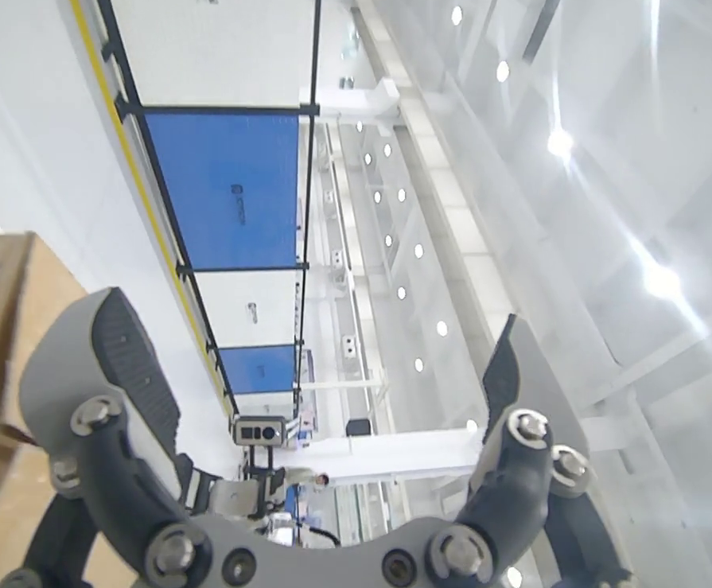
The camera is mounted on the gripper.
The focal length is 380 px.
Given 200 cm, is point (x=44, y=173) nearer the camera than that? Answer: yes
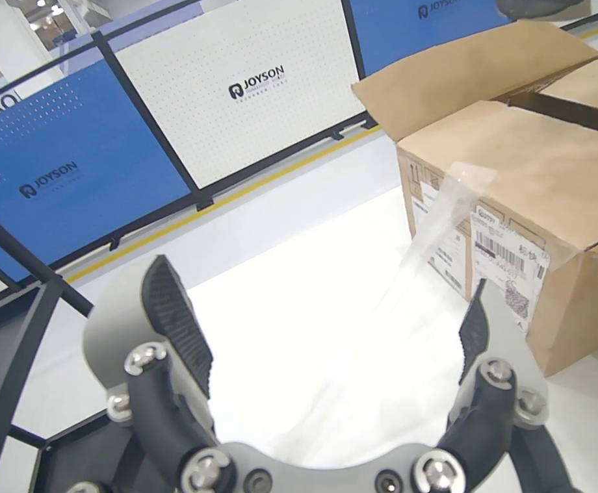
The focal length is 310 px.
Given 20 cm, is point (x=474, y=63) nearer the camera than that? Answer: no
